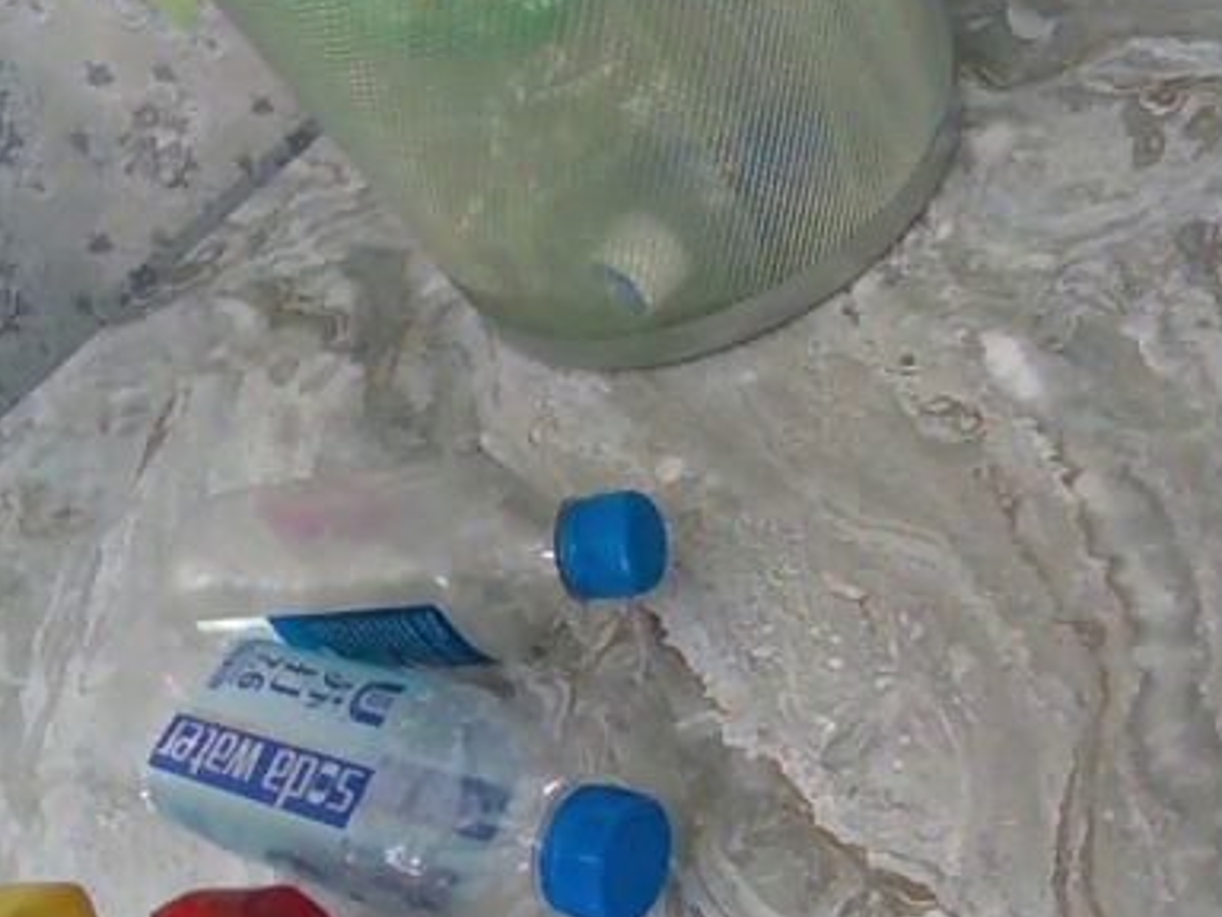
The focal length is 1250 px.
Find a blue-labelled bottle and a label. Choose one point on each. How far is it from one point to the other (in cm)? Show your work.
Blue-labelled bottle: pixel (393, 788), depth ~ 30.2 cm
Label: pixel (383, 635), depth ~ 36.3 cm
Offset in the image plane ~ 3.4 cm
Depth offset = 36.3 - 30.2 = 6.1 cm
Straight-line distance = sqrt(offset in the image plane**2 + depth offset**2) = sqrt(3.4**2 + 6.1**2) = 7.0 cm
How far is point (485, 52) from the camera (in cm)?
33.8
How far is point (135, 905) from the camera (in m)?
0.382
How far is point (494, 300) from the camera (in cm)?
44.5
